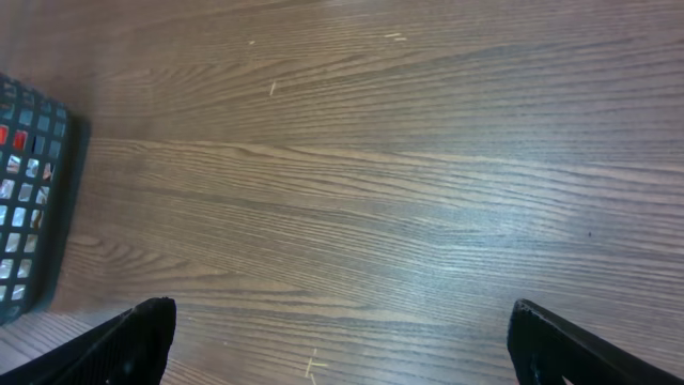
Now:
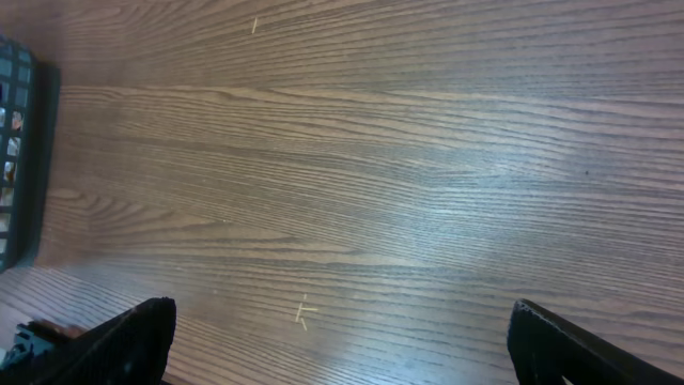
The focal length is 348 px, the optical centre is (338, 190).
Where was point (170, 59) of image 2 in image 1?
[193, 116]
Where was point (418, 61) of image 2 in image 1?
[425, 125]
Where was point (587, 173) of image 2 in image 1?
[590, 235]
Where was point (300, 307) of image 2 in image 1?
[310, 362]
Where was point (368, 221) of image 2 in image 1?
[378, 277]
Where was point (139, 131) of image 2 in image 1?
[160, 182]
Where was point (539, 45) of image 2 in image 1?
[537, 113]
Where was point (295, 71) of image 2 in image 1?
[309, 131]
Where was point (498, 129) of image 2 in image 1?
[502, 191]
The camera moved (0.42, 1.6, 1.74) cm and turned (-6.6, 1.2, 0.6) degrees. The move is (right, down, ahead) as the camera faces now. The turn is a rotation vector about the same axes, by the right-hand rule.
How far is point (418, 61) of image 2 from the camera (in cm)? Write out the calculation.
Match in image 1: (425, 125)
Lens distortion: small
With the camera's turn undone = (425, 125) rotated by (6.6, -1.2, -0.6) degrees = (419, 82)
Parallax in y = 82 − 61 = 21 px
Pixels from centre = 82 − 190 = -108 px
Depth = (focal length × move down − pixels from centre × move ahead) ÷ parallax = (348 × 1.6 − (-108) × 1.74) ÷ 21 = (556.8 − (-187.92)) ÷ 21 = 744.72 ÷ 21 = 35.5 cm
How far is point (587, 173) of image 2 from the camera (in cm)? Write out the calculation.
Match in image 1: (590, 235)
Lens distortion: small
With the camera's turn undone = (590, 235) rotated by (6.6, -1.2, -0.6) degrees = (577, 192)
Parallax in y = 192 − 173 = 19 px
Pixels from centre = 192 − 190 = 2 px
Depth = (focal length × move down − pixels from centre × move ahead) ÷ parallax = (348 × 1.6 − 2 × 1.74) ÷ 19 = (556.8 − 3.48) ÷ 19 = 553.32 ÷ 19 = 29.1 cm
